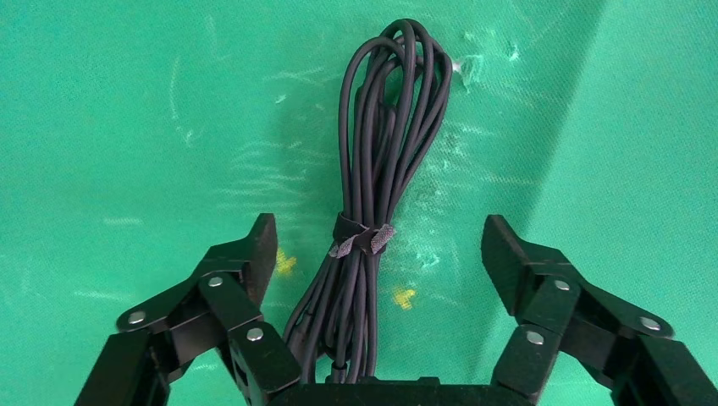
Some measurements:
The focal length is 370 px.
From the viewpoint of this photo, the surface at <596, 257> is 18.5 centimeters away.
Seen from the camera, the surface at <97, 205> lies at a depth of 18.3 centimeters.
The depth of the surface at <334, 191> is 18.0 centimeters.
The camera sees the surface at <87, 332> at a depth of 19.4 centimeters.
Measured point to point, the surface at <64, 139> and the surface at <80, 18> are 5.7 centimeters apart.
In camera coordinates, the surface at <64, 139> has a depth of 17.8 centimeters.
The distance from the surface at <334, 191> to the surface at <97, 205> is 11.9 centimeters.
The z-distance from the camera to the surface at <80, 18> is 16.8 centimeters.
